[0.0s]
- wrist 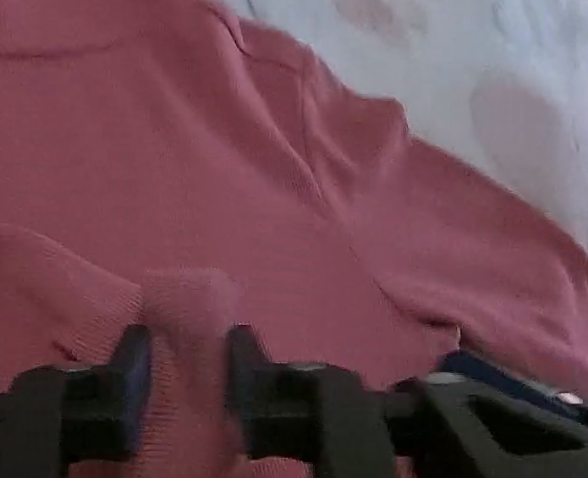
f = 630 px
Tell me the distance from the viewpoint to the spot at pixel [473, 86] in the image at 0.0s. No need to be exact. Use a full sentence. Measured from the camera, the spot at pixel [473, 86] in the image at 0.0s is 397 millimetres away.
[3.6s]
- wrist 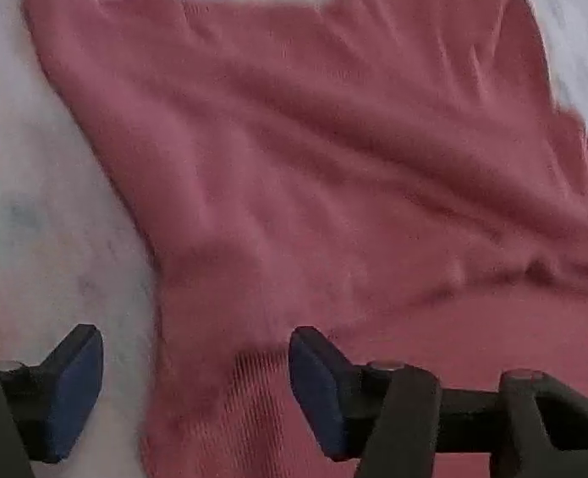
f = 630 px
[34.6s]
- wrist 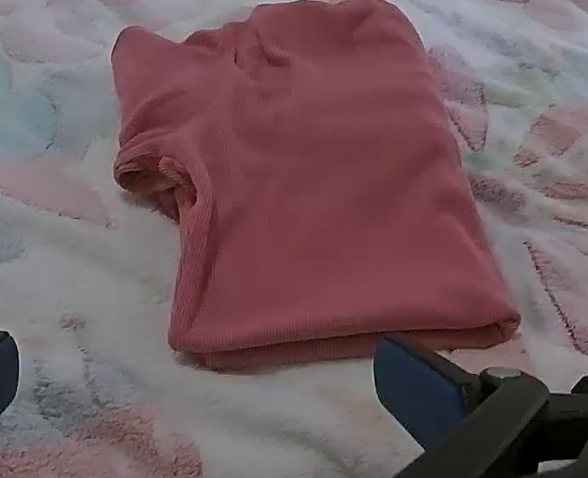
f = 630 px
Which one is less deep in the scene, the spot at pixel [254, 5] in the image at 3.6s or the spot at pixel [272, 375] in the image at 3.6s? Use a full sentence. Between the spot at pixel [272, 375] in the image at 3.6s and the spot at pixel [254, 5] in the image at 3.6s, the nearer to the camera turns out to be the spot at pixel [272, 375] in the image at 3.6s.
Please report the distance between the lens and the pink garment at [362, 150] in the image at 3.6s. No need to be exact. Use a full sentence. The estimated depth of the pink garment at [362, 150] in the image at 3.6s from the camera is 265 millimetres.
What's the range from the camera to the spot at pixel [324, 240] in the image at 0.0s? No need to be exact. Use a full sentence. Measured from the camera, the spot at pixel [324, 240] in the image at 0.0s is 272 millimetres away.
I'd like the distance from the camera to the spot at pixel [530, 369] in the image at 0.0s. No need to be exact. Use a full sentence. The photo places the spot at pixel [530, 369] in the image at 0.0s at a depth of 319 millimetres.
